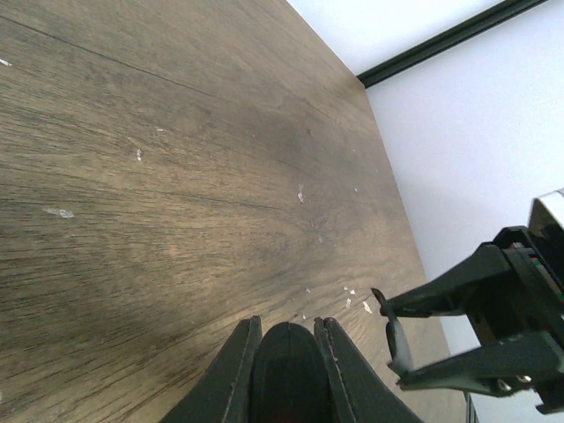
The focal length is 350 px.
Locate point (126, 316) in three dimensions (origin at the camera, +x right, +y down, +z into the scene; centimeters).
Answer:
(-6.2, 4.0, 13.3)

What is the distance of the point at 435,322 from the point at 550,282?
507mm

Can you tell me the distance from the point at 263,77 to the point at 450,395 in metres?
0.584

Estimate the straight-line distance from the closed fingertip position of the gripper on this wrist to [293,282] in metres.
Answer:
0.157

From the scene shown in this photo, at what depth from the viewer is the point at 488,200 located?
0.713 m

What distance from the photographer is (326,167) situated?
1.283 ft

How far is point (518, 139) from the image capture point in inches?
27.13

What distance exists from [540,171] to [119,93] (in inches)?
30.42

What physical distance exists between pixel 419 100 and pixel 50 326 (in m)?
0.822

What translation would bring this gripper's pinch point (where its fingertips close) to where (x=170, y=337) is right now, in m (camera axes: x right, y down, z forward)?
(-0.050, 0.018, 0.052)

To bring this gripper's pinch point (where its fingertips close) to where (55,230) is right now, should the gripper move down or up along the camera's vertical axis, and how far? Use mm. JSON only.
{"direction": "up", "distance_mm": 29}

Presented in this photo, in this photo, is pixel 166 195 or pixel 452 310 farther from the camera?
pixel 452 310

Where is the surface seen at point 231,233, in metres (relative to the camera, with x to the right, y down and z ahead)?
(-0.032, 0.012, 0.206)

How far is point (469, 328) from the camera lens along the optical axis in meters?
0.726

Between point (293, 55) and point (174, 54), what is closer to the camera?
point (174, 54)

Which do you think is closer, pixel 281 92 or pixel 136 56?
pixel 136 56

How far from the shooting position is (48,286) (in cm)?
11.3

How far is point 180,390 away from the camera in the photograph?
14.3cm

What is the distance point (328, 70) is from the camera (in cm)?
54.5

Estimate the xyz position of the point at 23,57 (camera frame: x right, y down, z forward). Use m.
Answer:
(-0.099, -0.059, 0.129)

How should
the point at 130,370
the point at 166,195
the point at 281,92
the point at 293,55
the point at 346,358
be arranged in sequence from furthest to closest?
the point at 293,55 → the point at 281,92 → the point at 166,195 → the point at 130,370 → the point at 346,358

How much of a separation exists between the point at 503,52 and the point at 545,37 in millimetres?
70

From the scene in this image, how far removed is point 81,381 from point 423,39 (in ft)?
2.794

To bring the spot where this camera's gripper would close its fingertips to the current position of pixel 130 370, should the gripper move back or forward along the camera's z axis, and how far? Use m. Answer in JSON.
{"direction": "forward", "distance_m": 0.033}

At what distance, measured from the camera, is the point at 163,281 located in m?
0.153

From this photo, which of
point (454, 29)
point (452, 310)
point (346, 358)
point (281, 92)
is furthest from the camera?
point (454, 29)

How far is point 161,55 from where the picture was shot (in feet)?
0.659
